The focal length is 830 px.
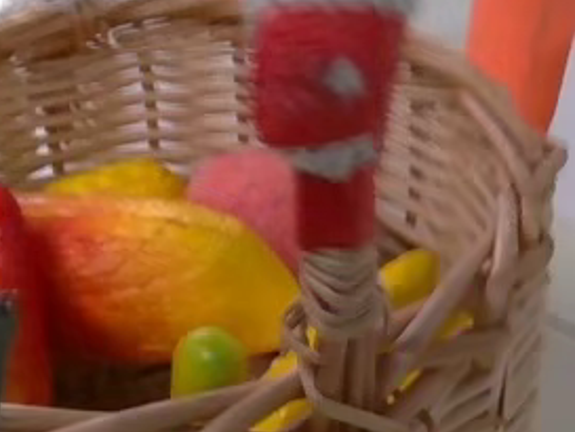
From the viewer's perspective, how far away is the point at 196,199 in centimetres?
26.4

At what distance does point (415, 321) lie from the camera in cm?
13.5

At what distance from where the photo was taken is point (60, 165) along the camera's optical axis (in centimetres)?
28.4

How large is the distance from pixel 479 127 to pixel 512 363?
7.8 centimetres

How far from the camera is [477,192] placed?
0.226m

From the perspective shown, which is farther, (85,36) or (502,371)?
(85,36)

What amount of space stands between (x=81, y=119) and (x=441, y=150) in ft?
0.397

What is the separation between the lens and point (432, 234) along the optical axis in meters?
0.251

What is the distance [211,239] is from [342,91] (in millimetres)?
119

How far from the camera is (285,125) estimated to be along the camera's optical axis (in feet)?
0.337

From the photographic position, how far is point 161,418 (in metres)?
0.122

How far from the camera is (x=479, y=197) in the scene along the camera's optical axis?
0.224 meters

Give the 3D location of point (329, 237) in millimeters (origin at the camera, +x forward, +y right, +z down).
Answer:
(111, 5, 3)

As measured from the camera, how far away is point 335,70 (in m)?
0.100

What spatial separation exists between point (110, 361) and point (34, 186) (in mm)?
87

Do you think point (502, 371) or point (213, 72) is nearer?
point (502, 371)

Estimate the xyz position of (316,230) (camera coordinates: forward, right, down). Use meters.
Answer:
(0.111, 0.004, 0.002)

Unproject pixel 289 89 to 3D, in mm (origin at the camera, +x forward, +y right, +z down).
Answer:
(101, 0, -15)

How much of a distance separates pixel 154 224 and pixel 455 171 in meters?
0.085

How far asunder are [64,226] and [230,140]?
3.58 inches
